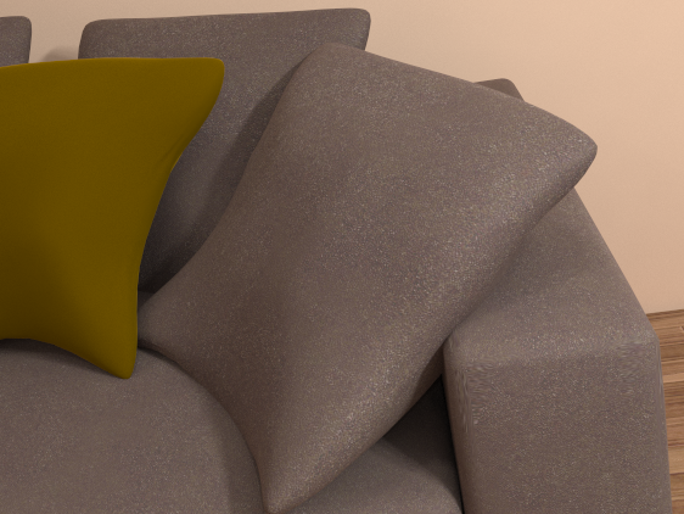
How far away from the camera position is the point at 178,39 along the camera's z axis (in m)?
2.10

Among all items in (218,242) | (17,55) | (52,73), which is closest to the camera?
(218,242)

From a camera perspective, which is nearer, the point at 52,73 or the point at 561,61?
the point at 52,73

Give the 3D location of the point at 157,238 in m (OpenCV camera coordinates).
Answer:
(-0.35, -0.04, 2.02)

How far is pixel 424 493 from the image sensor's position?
1.45 metres

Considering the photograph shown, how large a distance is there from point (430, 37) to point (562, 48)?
0.32 meters

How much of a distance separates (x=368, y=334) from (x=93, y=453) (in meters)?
0.49

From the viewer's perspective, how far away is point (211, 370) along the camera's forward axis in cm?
167

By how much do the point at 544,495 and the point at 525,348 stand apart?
0.20m

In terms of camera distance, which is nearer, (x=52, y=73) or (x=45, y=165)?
(x=45, y=165)

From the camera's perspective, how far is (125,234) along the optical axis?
1792 millimetres

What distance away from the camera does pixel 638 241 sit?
284 centimetres

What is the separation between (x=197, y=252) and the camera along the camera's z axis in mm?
1842

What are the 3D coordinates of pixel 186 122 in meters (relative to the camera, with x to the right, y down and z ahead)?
(-0.26, -0.22, 1.79)

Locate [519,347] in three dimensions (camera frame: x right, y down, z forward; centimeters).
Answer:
(22, 11, 134)

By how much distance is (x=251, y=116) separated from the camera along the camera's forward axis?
195 centimetres

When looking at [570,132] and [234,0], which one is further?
[234,0]

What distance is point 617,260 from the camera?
2.86 m

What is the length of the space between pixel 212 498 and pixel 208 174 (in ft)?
2.21

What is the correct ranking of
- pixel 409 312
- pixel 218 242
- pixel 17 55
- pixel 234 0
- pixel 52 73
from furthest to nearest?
pixel 234 0, pixel 17 55, pixel 52 73, pixel 218 242, pixel 409 312

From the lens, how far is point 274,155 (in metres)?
1.69

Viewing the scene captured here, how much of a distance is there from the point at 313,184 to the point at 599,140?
4.51ft

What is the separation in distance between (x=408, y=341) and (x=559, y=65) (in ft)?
4.81
